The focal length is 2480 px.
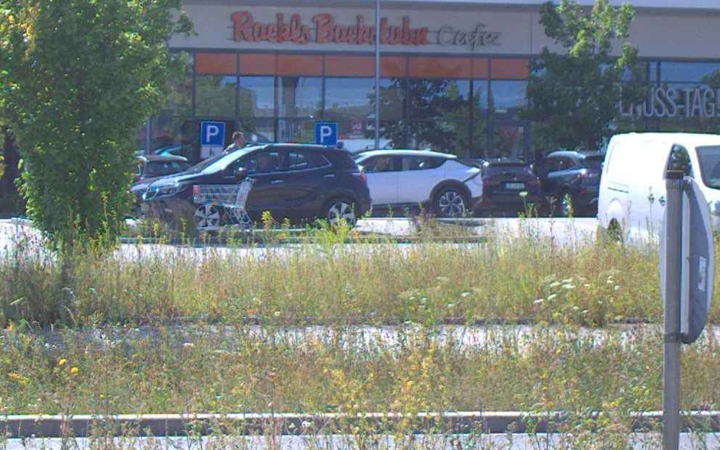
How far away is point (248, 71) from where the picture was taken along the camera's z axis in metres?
69.7

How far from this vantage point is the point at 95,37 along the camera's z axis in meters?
26.1

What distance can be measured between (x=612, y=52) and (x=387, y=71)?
25.3ft

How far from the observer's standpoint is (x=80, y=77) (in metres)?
26.4

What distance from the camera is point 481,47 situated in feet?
237

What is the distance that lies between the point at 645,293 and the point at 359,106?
44.4 m

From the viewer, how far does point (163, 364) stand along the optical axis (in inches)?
585

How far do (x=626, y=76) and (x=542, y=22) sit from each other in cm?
736

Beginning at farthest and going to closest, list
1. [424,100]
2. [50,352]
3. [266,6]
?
1. [424,100]
2. [266,6]
3. [50,352]

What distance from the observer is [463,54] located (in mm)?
72001

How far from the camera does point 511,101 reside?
72.5 m

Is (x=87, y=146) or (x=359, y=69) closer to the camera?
(x=87, y=146)

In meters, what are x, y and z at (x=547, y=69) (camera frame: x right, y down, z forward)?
(5.47, -4.50, 72.83)

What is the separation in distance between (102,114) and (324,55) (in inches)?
1727

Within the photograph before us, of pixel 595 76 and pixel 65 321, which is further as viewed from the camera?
pixel 595 76

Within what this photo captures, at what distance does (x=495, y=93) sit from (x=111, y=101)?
50554mm

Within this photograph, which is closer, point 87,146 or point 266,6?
point 87,146

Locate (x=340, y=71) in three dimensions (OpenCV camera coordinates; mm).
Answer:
(-550, -4353, 70747)

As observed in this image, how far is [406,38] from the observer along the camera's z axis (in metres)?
71.2

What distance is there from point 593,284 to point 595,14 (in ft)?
156

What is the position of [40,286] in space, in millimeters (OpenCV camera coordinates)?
(-2441, 468, 18860)

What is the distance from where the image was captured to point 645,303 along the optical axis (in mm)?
20346

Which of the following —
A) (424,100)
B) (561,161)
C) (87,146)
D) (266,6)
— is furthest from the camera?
(424,100)
